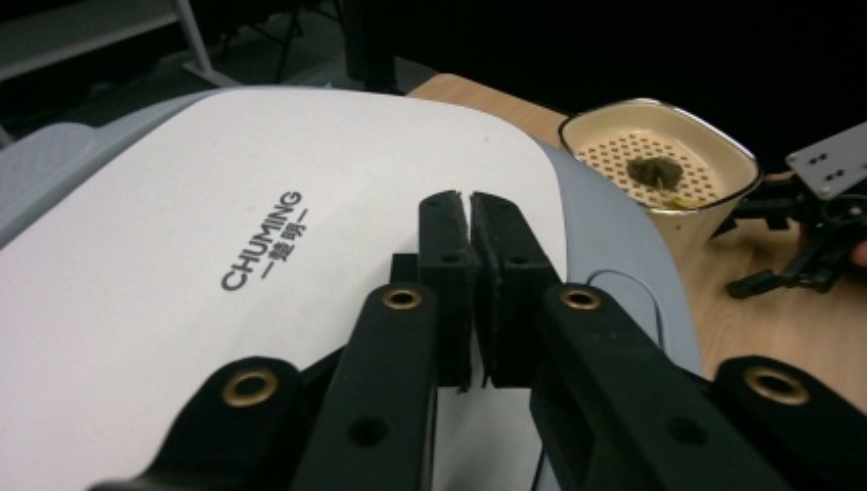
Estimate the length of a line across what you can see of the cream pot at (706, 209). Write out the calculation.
Physical size ≈ 14.4 cm
Edges: (613, 104), (725, 218)
Size in the image = √((725 − 613)² + (218 − 104)²) = 160 px
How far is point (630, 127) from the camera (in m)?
0.425
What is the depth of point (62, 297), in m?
0.098
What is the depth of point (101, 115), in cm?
175.4
